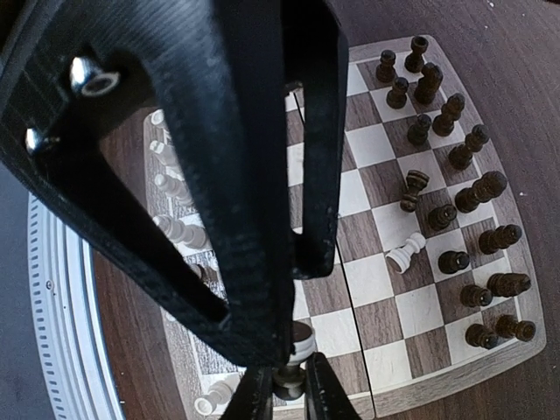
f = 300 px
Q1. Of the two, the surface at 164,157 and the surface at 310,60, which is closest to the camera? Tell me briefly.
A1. Looks like the surface at 310,60.

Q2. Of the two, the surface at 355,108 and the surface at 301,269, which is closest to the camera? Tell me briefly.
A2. Looks like the surface at 301,269.

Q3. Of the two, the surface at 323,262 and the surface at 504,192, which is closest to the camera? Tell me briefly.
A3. Looks like the surface at 323,262.

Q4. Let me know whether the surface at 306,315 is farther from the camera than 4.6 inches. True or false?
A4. True.

